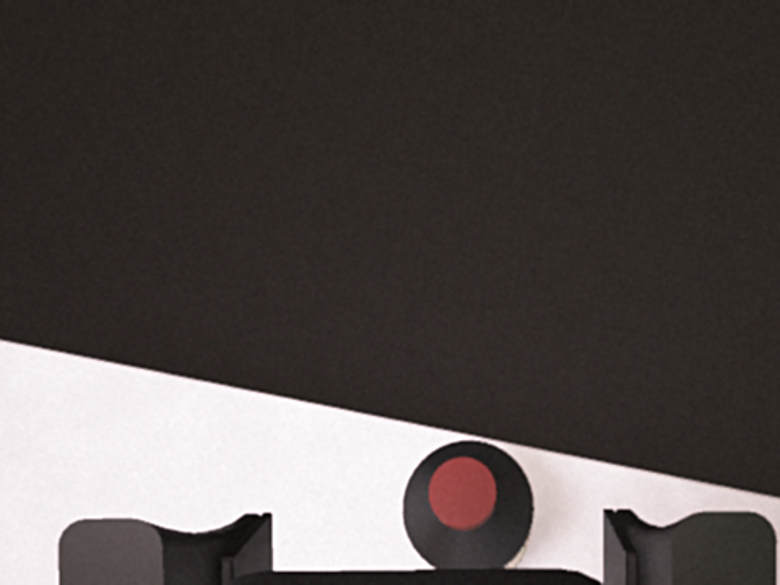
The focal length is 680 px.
Looking down the gripper's axis, how far ahead of the tips is the bottle @ 468,507?
A: 15.0 cm
B: 28.2 cm
A
How far does the hand have to reach forward to get level with the spot at 559,460?
A: 29.2 cm
B: 17.0 cm
A
fingertips to the spot at 564,504 under 19 cm?
A: No
B: Yes
A
Robot self-check: advance 40 cm in gripper direction; still short of the spot at 281,522?
A: No
B: Yes
A
